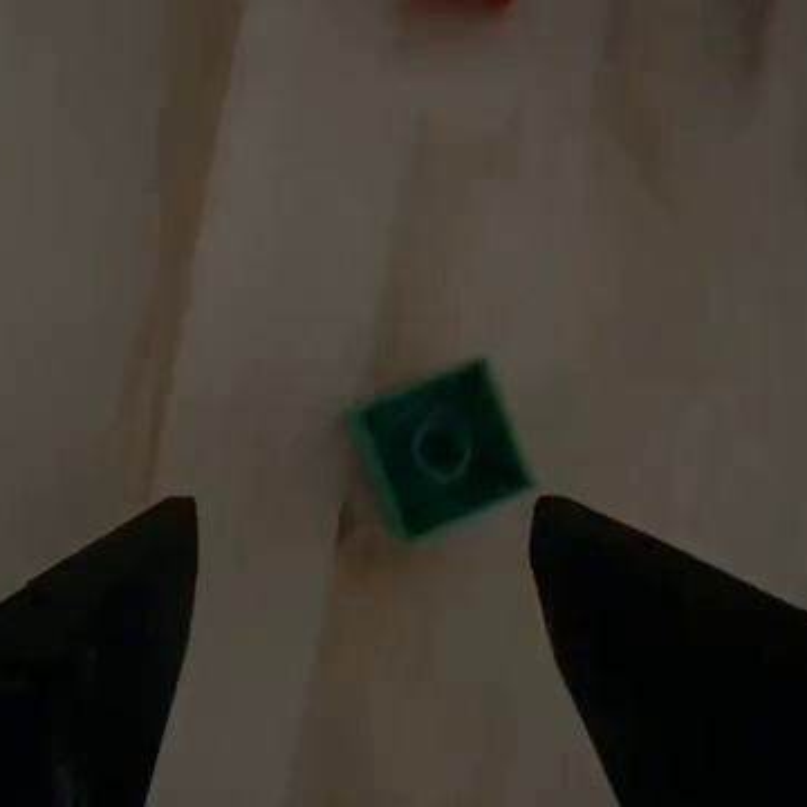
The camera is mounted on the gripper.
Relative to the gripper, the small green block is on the right.
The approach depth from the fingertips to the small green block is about 53 millimeters.
